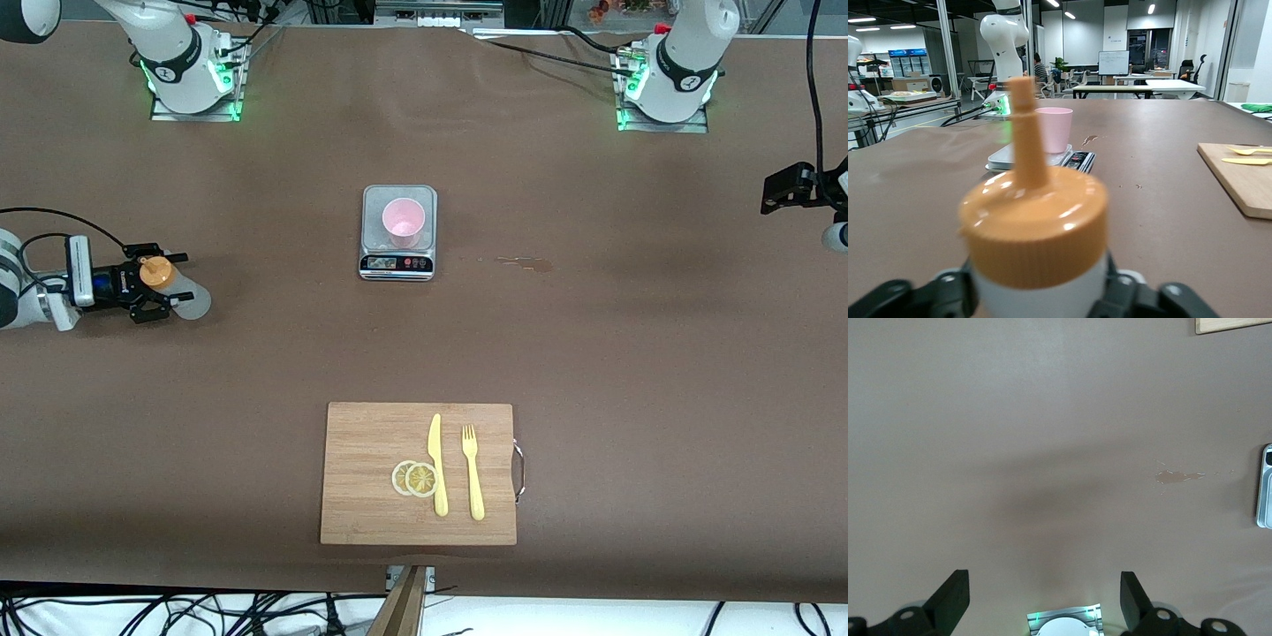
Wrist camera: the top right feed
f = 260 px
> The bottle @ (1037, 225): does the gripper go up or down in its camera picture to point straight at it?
Up
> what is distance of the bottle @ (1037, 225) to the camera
About 3.4 in
